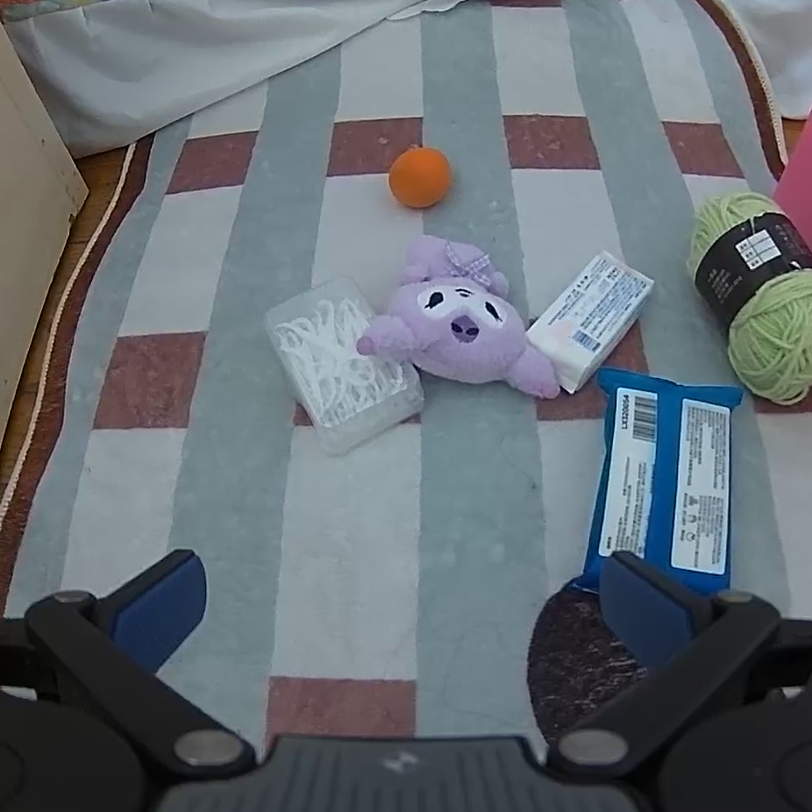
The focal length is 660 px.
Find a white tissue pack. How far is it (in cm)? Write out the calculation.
Location: (591, 316)
Endpoints: (560, 294), (618, 343)
Apparent size = √((618 − 560)² + (343 − 294)²) = 76 px
Real size ≈ 4.4 cm
Depth = focal length × real size ÷ apparent size = 660 × 4.4 ÷ 76 = 38.2 cm
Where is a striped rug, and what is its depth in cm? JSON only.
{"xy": [373, 530], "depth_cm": 32.9}
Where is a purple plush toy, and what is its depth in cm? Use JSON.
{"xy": [460, 321], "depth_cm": 33.9}
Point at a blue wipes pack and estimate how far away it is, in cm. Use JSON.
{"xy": [666, 478], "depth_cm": 30.5}
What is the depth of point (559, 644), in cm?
29.2
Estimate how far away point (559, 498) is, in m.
0.329
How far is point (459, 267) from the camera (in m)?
0.363
